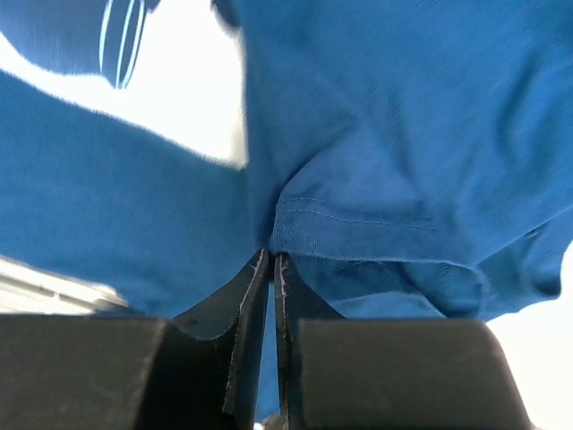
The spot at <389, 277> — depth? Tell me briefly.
204 mm or so.
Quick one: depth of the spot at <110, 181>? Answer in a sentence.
I'd say 187 mm.
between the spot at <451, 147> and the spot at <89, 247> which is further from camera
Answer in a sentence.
The spot at <89, 247> is the farther one.
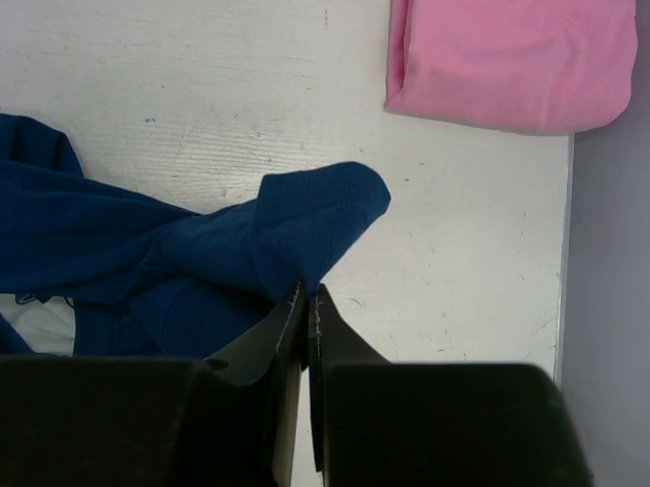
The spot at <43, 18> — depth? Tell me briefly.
278 mm or so.
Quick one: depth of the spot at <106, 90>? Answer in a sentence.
I'd say 293 mm.
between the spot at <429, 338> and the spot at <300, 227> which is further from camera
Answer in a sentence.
The spot at <429, 338> is the farther one.
